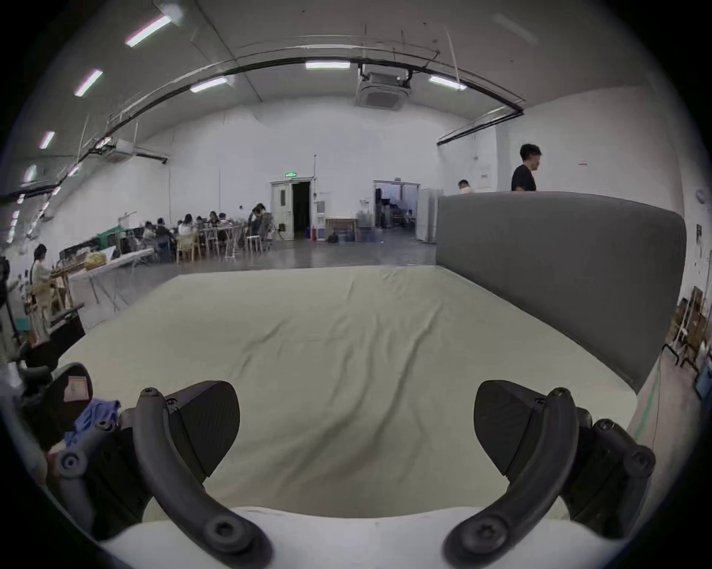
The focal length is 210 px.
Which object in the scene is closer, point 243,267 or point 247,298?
point 247,298

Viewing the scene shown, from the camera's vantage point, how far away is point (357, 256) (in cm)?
465.5

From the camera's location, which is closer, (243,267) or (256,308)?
(256,308)

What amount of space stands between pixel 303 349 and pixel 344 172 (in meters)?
7.348

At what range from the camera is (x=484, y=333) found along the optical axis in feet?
1.899

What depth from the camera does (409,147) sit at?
260.79 inches

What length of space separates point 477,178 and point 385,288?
29.661 feet

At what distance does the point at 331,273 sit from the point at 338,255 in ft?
11.735

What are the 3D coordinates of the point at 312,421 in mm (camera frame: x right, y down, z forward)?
(-78, 243, 322)

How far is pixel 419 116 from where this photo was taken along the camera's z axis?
617.0 cm

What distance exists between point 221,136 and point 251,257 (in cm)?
534.9

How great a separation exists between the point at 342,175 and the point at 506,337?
289.72 inches

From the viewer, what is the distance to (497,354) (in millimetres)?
478

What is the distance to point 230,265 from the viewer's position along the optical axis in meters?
3.835

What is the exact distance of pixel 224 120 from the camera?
5.164 meters

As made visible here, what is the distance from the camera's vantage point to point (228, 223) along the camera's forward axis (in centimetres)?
452.7

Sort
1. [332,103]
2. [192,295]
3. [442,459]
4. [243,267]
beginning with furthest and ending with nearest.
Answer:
[332,103]
[243,267]
[192,295]
[442,459]

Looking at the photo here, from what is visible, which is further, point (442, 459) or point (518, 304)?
point (518, 304)

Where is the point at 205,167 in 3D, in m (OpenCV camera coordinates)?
(-5.507, -4.298, 5.641)

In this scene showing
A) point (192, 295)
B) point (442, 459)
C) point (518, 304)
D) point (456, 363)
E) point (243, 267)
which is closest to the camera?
point (442, 459)

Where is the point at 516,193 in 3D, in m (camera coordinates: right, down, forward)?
(0.695, -0.396, 0.687)

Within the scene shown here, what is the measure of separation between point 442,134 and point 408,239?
466.4cm

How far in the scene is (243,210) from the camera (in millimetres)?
6504
